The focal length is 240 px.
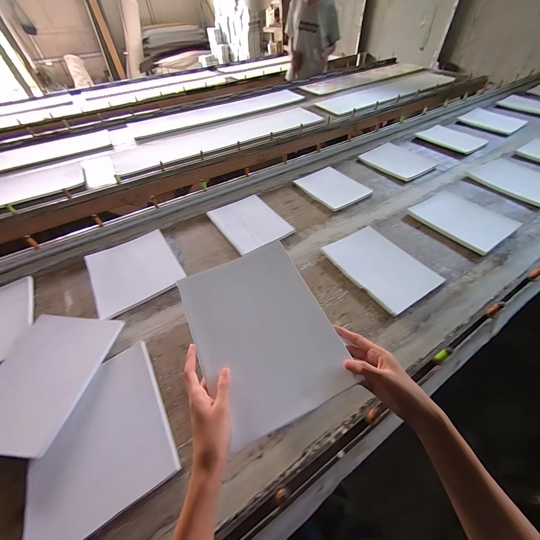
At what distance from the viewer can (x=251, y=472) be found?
0.403 m

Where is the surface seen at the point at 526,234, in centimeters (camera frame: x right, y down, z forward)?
(79.7, -10.9, 74.8)

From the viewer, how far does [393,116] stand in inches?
74.09

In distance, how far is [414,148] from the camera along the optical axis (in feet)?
3.758

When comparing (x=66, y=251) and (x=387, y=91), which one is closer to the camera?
(x=66, y=251)

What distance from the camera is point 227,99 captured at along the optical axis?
6.628 feet

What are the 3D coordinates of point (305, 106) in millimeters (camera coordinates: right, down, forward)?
(267, -1225, 1800)

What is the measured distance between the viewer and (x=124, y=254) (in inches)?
29.25

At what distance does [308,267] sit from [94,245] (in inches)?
27.50

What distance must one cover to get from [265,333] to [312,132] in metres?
1.447

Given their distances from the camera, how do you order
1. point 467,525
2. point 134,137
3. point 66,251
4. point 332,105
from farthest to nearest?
point 332,105 > point 134,137 > point 66,251 > point 467,525

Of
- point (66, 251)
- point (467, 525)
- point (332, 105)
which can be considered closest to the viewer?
point (467, 525)

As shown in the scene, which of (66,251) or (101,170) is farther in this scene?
(101,170)

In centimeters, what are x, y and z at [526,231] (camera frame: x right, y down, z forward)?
(80.7, -12.1, 75.8)

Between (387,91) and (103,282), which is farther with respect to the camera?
(387,91)

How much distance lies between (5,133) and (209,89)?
1543 mm

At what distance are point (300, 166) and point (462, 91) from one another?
166.4 cm

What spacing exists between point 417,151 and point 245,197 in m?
0.849

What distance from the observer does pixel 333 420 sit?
44.6 cm

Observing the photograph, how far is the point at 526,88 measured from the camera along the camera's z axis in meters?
1.501

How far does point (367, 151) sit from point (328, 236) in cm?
58.7

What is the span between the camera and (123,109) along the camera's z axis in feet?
5.857

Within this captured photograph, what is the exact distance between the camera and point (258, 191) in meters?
0.969
